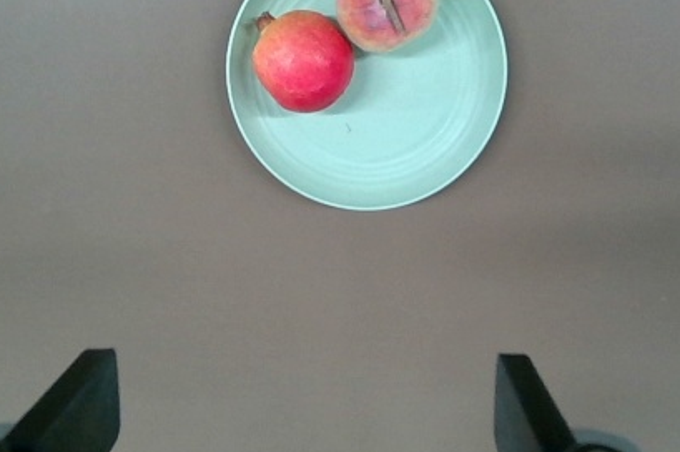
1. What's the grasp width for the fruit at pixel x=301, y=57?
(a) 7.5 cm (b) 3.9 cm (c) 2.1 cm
a
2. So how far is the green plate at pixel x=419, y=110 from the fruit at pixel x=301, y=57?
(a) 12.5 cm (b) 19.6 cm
a
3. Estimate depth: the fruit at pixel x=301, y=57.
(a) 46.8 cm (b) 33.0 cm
a
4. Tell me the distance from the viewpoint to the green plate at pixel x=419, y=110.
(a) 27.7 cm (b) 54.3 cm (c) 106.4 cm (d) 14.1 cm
b
